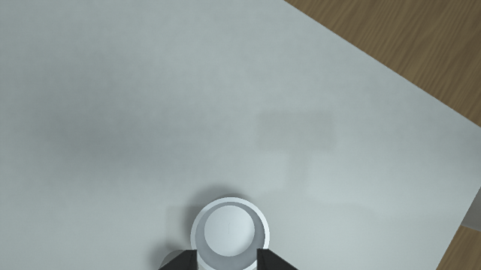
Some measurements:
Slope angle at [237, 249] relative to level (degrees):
0°
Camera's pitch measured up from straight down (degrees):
5°
